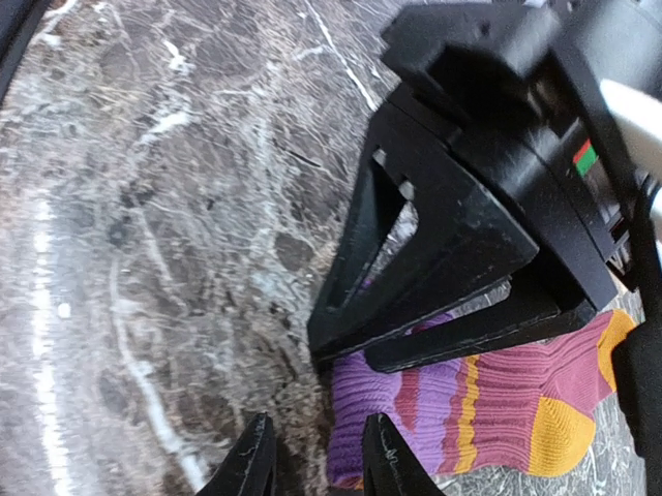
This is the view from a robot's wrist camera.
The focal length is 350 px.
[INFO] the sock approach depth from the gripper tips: 39 millimeters
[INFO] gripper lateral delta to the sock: 98 millimeters to the right
